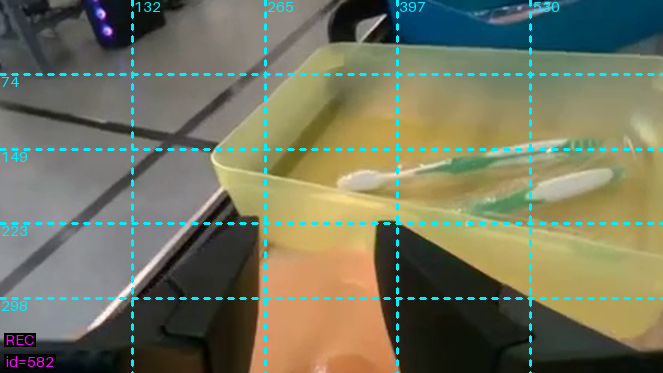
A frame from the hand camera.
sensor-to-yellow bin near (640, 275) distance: 23 centimetres
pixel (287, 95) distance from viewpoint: 39 centimetres
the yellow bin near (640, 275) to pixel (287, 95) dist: 26 centimetres
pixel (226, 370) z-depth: 7 centimetres
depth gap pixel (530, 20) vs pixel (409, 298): 33 centimetres
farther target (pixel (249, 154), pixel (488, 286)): pixel (249, 154)
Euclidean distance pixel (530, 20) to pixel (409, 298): 39 centimetres
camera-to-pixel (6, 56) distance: 334 centimetres
